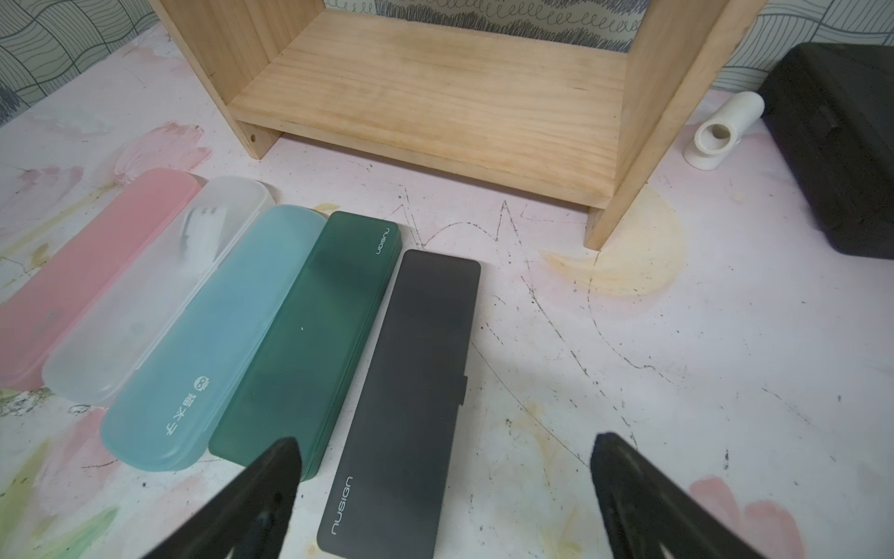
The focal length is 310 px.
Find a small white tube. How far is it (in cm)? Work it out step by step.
Position in the image: (721, 131)
Edges: (710, 117), (739, 142)
Apparent size = sqrt((739 - 710)**2 + (142 - 117)**2) = 38 px
Real size ~ 3.4 cm
Depth = focal length * real size / apparent size = 310 * 3.4 / 38 = 27.7 cm
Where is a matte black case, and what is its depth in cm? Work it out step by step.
Position in the image: (386, 495)
Edges: (359, 399), (455, 418)
Apparent size = sqrt((455 - 359)**2 + (418 - 399)**2) = 98 px
Real size ~ 6.7 cm
Depth = focal length * real size / apparent size = 310 * 6.7 / 98 = 21.2 cm
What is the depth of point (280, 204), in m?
0.338
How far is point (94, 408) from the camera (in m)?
0.242
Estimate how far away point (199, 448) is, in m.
0.217
